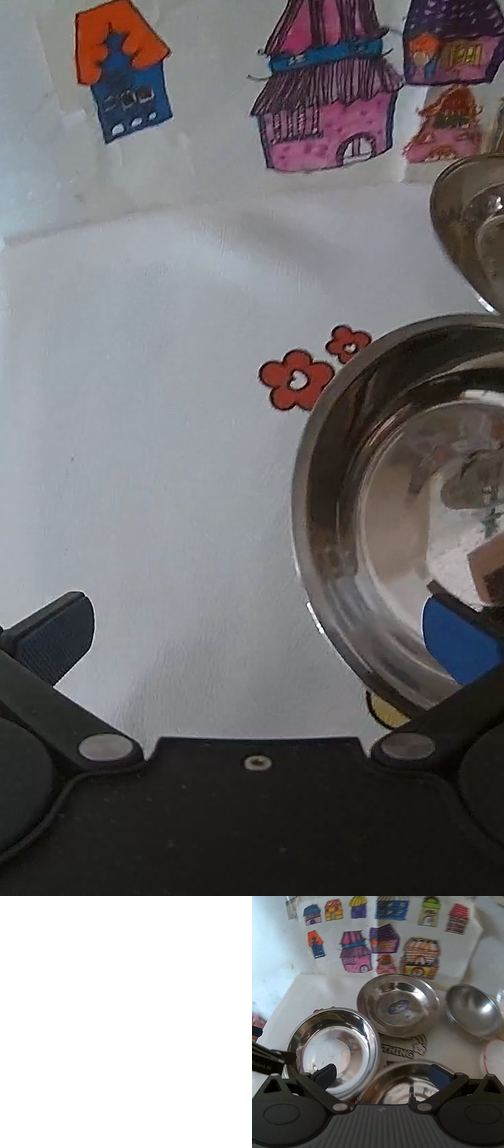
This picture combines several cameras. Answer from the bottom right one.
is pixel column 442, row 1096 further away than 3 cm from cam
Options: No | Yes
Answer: Yes
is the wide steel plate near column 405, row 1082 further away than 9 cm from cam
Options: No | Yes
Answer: Yes
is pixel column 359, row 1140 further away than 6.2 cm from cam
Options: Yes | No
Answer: No
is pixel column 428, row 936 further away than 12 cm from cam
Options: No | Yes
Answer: Yes
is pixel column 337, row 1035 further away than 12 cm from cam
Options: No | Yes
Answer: Yes
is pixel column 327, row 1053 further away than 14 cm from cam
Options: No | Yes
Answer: Yes
